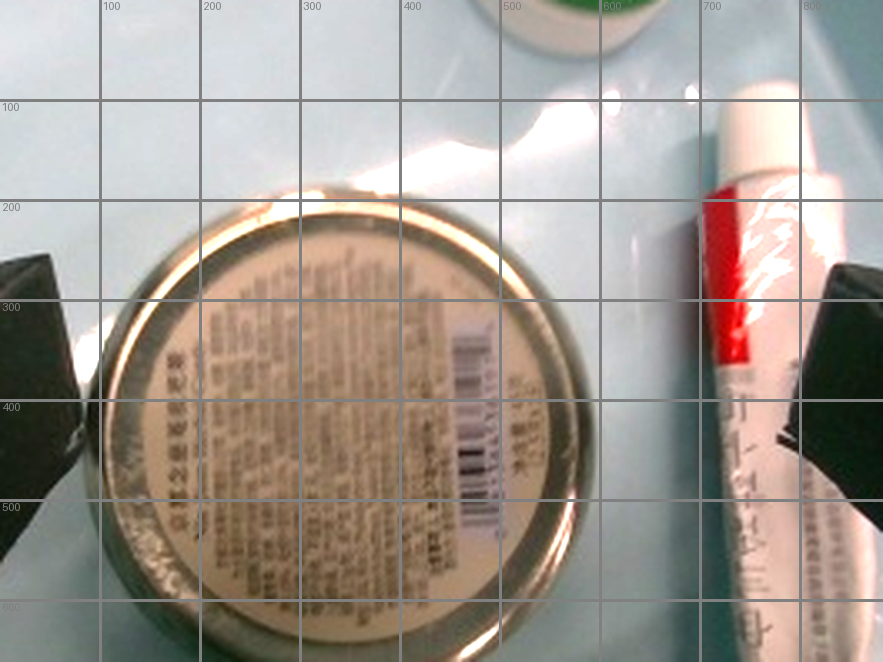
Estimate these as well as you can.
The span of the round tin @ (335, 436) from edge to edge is 2.6 in.
